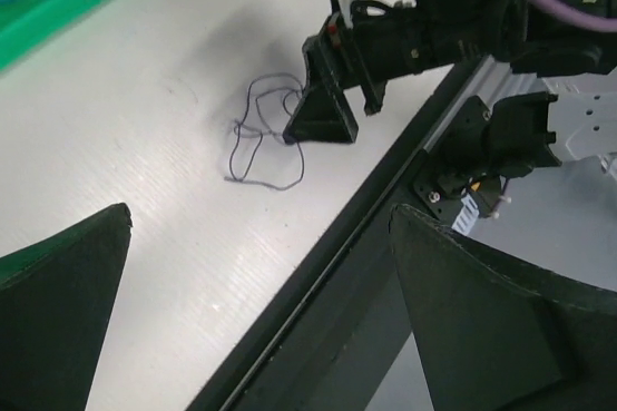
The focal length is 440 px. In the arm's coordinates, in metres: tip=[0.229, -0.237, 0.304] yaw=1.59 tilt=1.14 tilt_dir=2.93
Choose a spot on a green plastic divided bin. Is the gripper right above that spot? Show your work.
Green plastic divided bin: at (7, 28)
Spot straight below the gripper: (123, 236)
Error right in the picture ≈ -0.110 m
Error up in the picture ≈ 0.168 m
Picture right, in the arm's axes = (cos(yaw), sin(yaw)) = (cos(1.59), sin(1.59)) = (-0.019, 1.000)
Picture up, in the arm's axes = (-sin(yaw), cos(yaw)) = (-1.000, -0.019)
Move = error right × picture right + error up × picture up = -0.110 × (-0.019, 1.000) + 0.168 × (-1.000, -0.019) = (-0.166, -0.113) m
Goal = tip + move = (0.229, -0.237) + (-0.166, -0.113) = (0.063, -0.350) m
Distance to move = √((-0.166)² + (-0.113)²) = 0.201 m
Lined up (within 0.02 m)? 0.201 ≥ 0.02, so no
